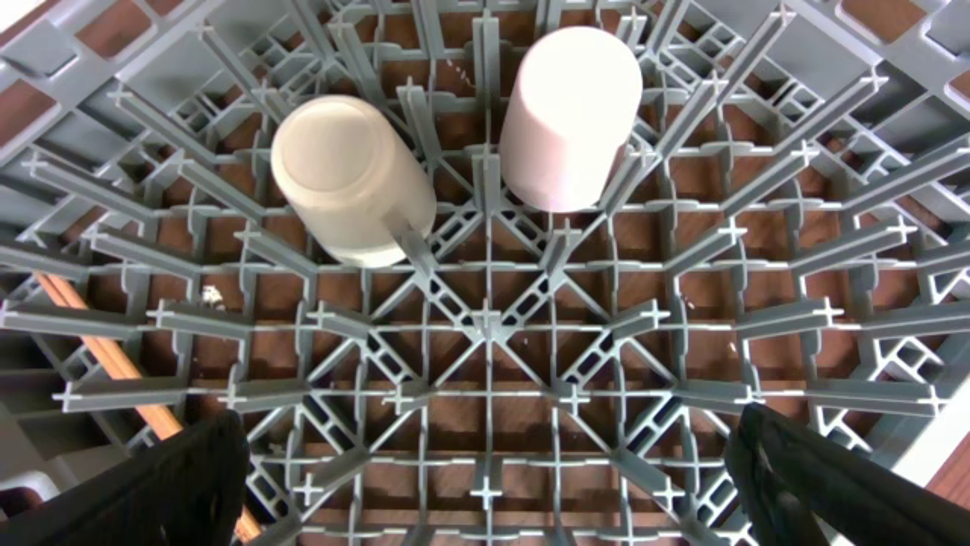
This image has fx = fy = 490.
The fingertips would draw even with the white cup located at x=349, y=173 after a forward move of 6in.
You point straight at the white cup located at x=349, y=173 after moving 2in to the left and 1in up.
